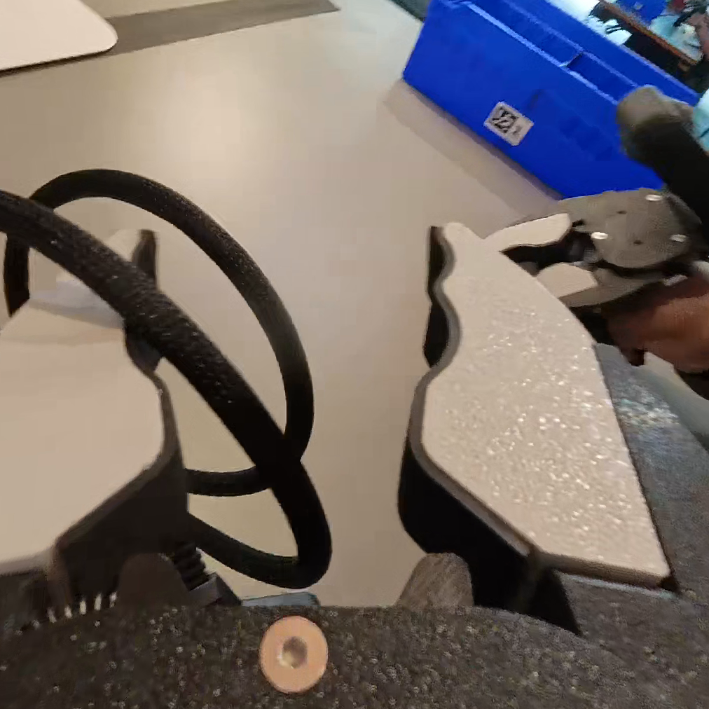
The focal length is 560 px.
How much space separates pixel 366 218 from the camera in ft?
1.41

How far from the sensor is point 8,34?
358mm

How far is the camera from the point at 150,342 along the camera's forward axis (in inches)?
3.64

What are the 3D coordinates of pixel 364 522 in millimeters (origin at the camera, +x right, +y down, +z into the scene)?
(2, 78, 293)

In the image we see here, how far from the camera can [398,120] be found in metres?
0.54

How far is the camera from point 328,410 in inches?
12.52

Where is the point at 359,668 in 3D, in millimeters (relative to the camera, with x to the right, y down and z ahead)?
(0, 26, 54)

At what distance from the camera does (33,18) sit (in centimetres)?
37.9

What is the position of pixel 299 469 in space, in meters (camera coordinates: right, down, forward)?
(-0.011, 0.020, 0.110)

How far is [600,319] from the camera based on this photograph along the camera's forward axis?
374mm

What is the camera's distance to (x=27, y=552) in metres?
0.06

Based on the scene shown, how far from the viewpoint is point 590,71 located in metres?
0.68
